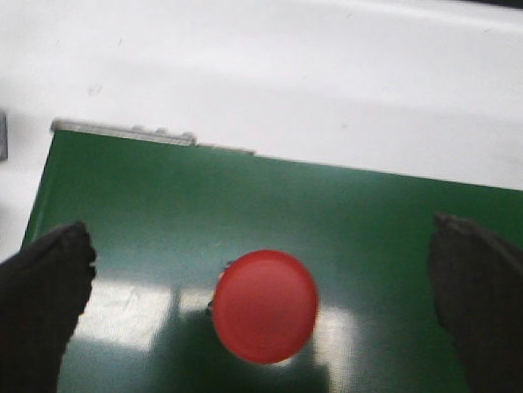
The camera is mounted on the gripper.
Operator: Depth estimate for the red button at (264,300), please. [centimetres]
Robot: 17.0 cm
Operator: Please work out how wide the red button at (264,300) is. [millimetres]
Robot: 36 mm
